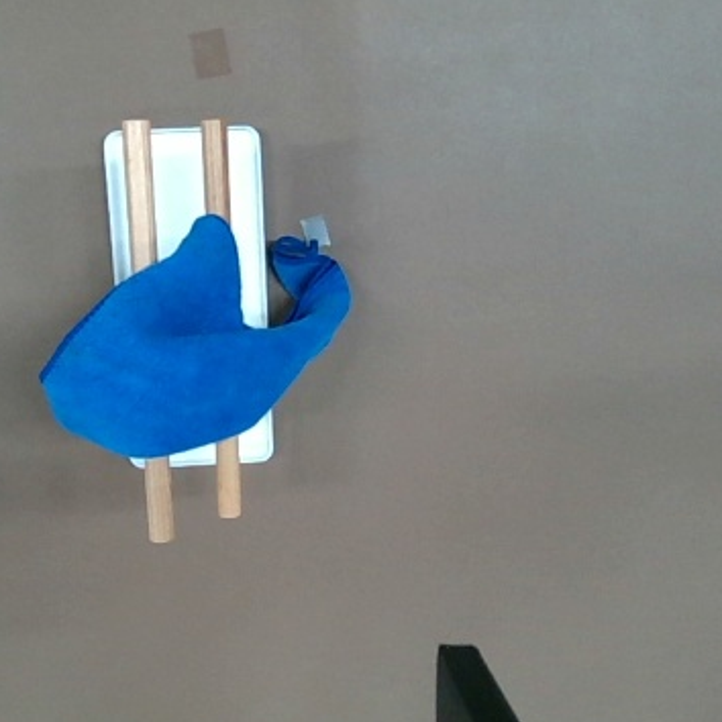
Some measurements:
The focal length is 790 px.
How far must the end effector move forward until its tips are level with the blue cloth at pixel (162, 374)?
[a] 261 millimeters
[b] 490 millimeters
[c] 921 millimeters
[a] 261 millimeters
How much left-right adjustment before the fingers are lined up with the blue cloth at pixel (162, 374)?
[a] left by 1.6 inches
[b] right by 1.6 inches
[a] left by 1.6 inches
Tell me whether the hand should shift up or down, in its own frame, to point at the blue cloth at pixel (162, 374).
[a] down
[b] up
[b] up
